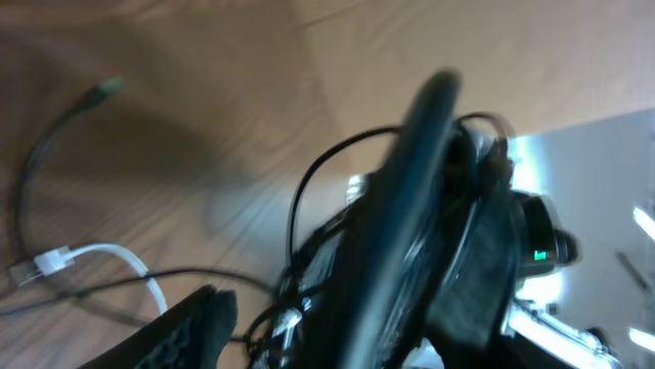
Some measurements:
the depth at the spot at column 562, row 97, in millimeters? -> 744 mm
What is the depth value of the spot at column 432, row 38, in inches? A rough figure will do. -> 29 in
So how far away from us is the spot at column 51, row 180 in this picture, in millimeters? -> 228 mm
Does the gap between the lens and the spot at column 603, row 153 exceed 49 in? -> yes
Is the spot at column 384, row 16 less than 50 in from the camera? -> yes
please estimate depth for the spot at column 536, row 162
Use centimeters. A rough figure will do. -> 330 cm
